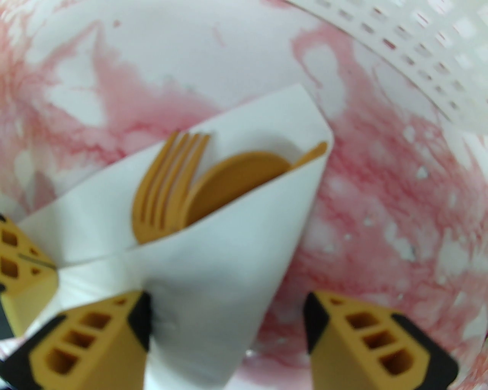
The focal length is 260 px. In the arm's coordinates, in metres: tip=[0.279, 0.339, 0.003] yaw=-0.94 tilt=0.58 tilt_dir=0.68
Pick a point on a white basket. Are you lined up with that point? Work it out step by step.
White basket: pixel (419, 56)
Where the gripper would land: (234, 309)
Error right in the picture ≈ 0.073 m
Error up in the picture ≈ 0.095 m
Picture right, in the arm's axes = (cos(yaw), sin(yaw)) = (cos(-0.94), sin(-0.94)) = (0.590, -0.808)
Picture up, in the arm's axes = (-sin(yaw), cos(yaw)) = (0.808, 0.590)
Move = error right × picture right + error up × picture up = 0.073 × (0.590, -0.808) + 0.095 × (0.808, 0.590) = (0.120, -0.003) m
Goal = tip + move = (0.279, 0.339) + (0.120, -0.003) = (0.399, 0.336) m
Length of the move = √(0.120² + (-0.003)²) = 0.120 m
Lined up (within 0.02 m)? 0.120 ≥ 0.02, so no
